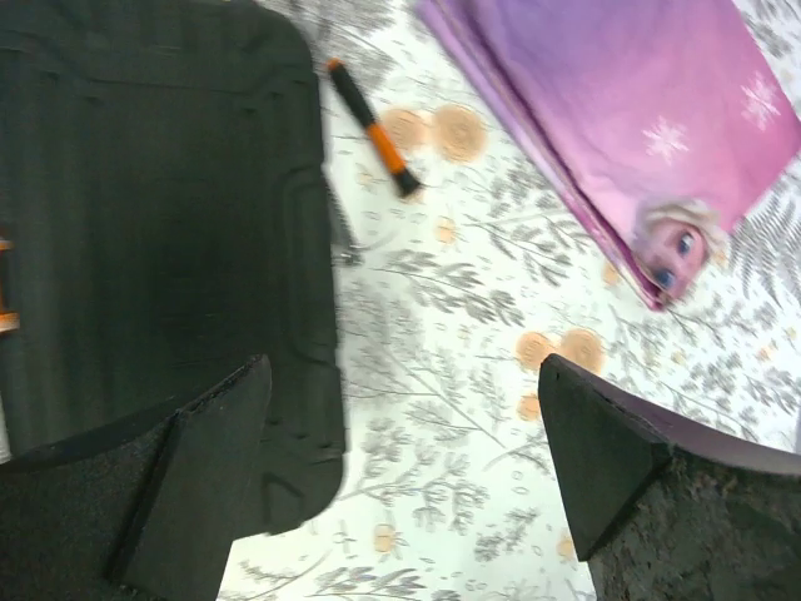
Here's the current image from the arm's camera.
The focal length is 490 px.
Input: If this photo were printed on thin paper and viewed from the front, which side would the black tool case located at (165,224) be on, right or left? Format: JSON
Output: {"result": "left"}
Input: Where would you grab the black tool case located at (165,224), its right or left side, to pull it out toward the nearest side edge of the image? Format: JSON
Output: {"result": "left"}
